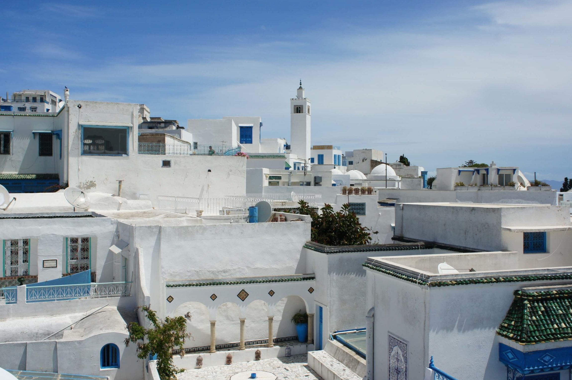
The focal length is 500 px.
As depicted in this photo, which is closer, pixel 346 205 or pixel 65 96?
pixel 346 205

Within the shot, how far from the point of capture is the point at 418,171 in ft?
190

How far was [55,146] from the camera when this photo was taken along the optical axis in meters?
23.7

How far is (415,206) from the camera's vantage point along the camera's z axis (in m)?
16.8

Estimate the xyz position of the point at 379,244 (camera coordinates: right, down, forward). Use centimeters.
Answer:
(297, 172, 1593)

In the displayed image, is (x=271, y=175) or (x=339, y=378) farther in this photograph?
(x=271, y=175)

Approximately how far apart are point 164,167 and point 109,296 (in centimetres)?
1067

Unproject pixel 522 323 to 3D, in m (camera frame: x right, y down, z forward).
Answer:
(4.10, 2.32, 8.70)

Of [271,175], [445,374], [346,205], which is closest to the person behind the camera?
[445,374]

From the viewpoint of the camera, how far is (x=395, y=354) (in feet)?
32.3

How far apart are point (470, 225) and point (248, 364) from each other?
7.41 meters

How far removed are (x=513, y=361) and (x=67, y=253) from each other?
1188cm

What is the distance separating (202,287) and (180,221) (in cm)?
286

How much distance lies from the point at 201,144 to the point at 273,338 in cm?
2113

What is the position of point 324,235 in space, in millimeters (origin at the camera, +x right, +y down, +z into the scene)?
(1312, 1572, 17241)

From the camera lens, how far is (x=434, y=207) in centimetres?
1567

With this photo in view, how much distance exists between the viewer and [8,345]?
11122 mm

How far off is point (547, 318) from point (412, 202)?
858 inches

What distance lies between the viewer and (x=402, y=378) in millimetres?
9637

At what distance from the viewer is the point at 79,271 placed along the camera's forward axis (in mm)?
14850

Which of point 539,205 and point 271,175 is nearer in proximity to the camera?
point 539,205

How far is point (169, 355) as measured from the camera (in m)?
11.5

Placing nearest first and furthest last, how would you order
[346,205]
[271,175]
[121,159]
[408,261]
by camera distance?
[408,261] → [346,205] → [121,159] → [271,175]
